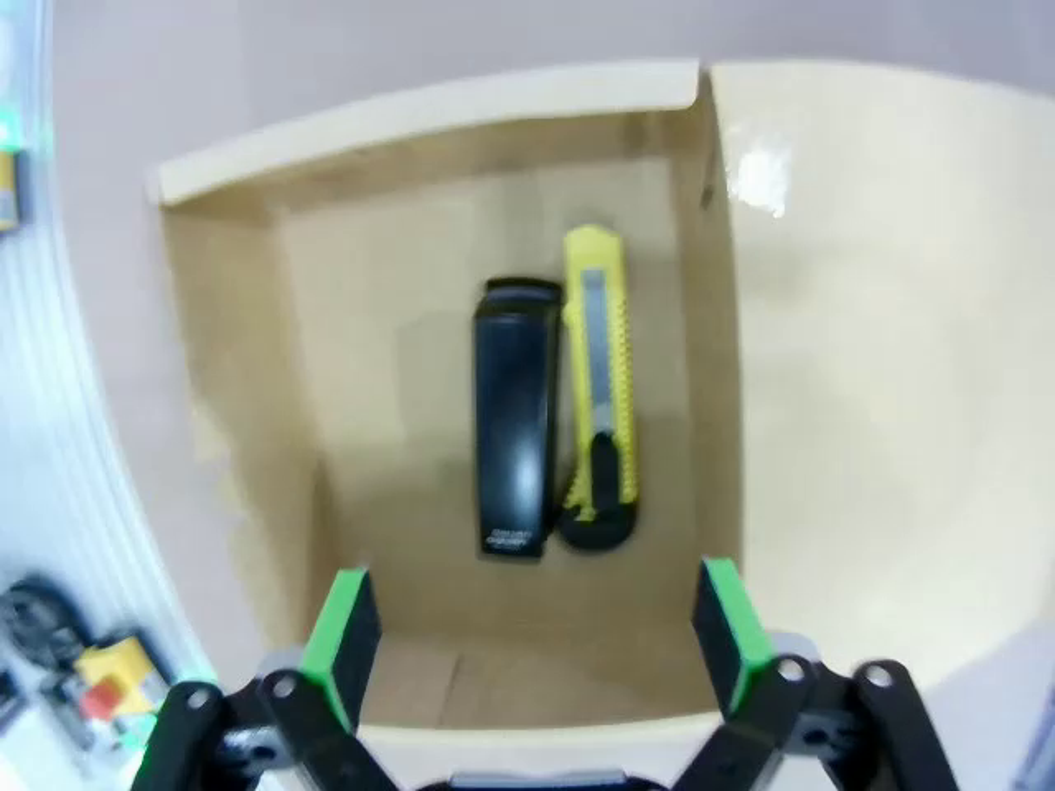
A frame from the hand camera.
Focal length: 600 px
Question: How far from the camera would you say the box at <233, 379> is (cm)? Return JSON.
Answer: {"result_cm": 22}

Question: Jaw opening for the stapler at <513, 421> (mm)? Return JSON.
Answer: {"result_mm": 32}

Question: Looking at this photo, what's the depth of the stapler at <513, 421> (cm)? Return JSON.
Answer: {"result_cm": 23}

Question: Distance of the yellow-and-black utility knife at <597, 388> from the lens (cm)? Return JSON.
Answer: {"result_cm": 25}

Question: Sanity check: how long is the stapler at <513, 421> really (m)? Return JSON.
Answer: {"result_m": 0.12}

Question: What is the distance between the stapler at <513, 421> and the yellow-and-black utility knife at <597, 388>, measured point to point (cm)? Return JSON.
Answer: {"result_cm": 4}

